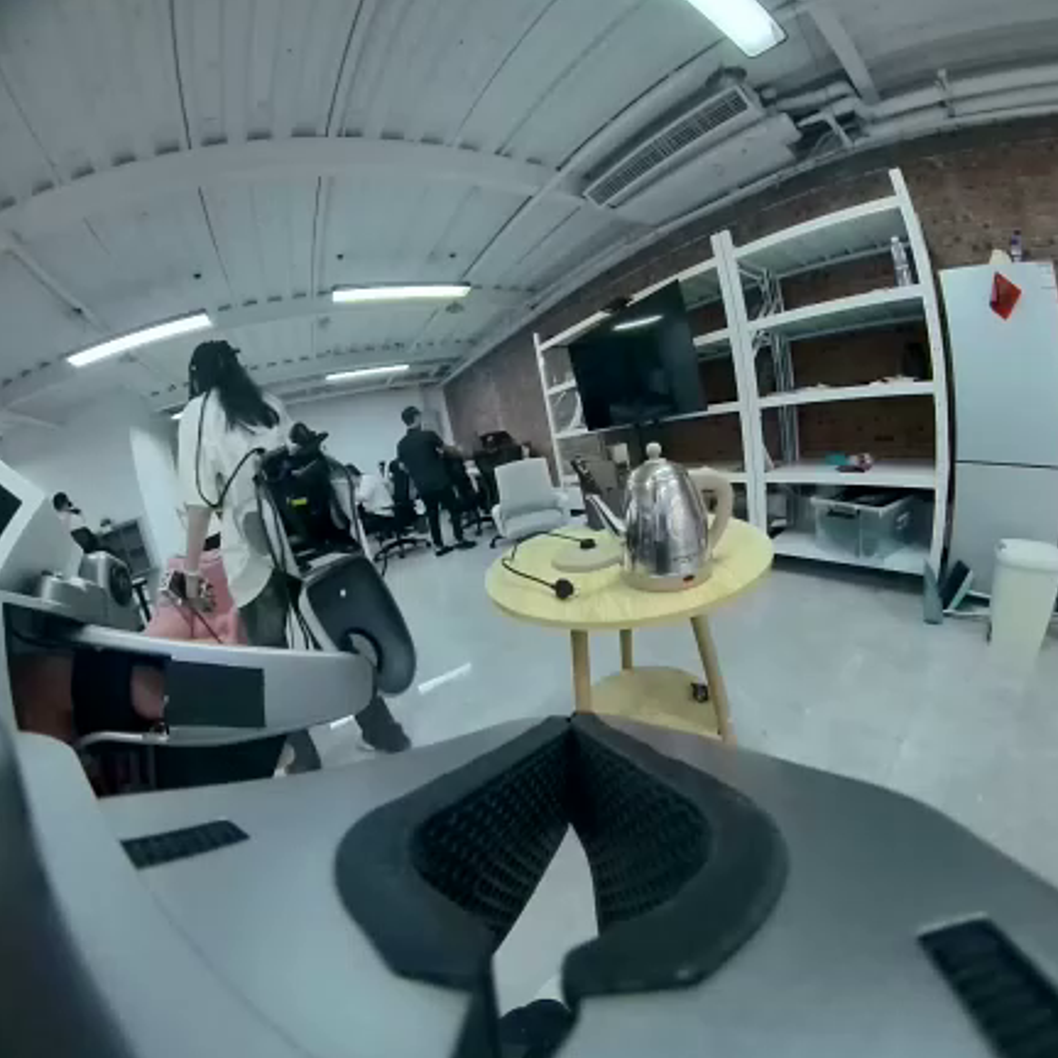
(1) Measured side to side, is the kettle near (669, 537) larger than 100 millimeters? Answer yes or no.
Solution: yes
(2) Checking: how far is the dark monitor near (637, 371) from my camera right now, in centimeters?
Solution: Somewhere near 216.1 centimeters.
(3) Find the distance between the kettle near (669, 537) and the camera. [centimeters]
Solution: Close to 54.1 centimeters.
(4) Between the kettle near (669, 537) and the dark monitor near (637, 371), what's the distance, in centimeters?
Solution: They're about 191.9 centimeters apart.
